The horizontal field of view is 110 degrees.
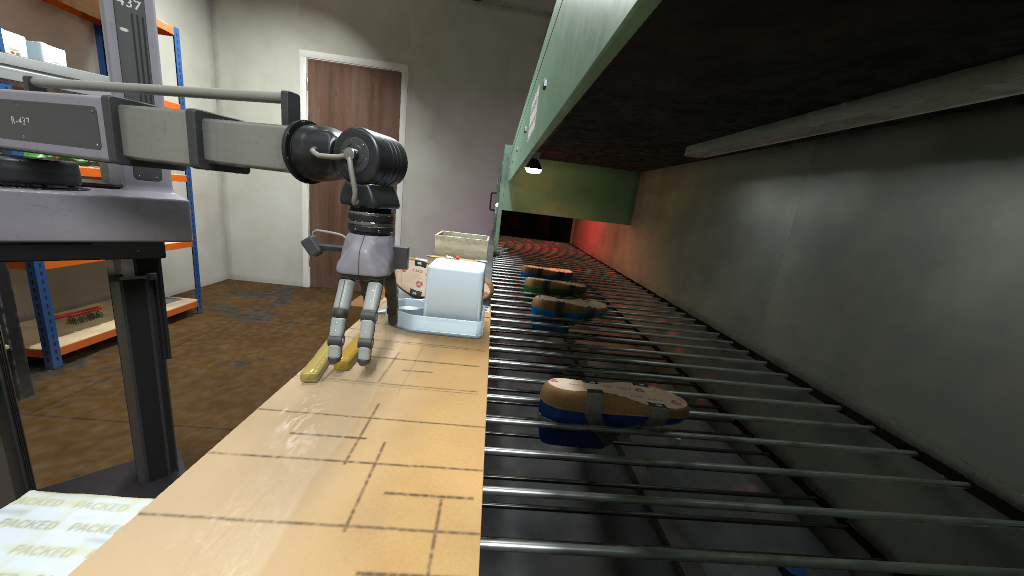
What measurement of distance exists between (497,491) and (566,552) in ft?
0.327

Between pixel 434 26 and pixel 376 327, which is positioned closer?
pixel 376 327

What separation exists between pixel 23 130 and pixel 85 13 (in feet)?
8.557

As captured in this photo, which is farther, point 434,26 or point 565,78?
point 434,26

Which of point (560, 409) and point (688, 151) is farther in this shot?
point (688, 151)

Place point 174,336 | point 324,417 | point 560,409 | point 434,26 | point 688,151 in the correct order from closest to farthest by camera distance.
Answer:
point 324,417
point 560,409
point 688,151
point 174,336
point 434,26

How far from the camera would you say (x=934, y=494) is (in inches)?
23.59

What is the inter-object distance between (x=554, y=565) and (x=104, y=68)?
3.513 m

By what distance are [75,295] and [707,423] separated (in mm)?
3449

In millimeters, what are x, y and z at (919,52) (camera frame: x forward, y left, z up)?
(449, -506, 292)

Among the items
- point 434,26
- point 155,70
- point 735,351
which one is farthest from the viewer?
point 434,26

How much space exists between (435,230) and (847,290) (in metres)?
3.063

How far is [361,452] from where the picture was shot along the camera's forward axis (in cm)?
34.6

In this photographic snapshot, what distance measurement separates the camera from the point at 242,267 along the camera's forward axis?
3427 mm

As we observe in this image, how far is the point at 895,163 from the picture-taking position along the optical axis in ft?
2.332

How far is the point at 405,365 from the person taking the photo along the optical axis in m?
0.527

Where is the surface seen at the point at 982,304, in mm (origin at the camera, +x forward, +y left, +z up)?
(565, -736, -26)

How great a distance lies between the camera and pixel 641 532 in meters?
0.750

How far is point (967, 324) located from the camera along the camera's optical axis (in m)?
0.580

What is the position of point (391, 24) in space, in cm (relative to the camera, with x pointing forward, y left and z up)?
(300.6, 100.2, 219.2)

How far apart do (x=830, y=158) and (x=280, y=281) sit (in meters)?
3.973

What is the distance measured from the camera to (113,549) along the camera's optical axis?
0.771 feet

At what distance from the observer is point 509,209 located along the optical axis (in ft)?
6.550
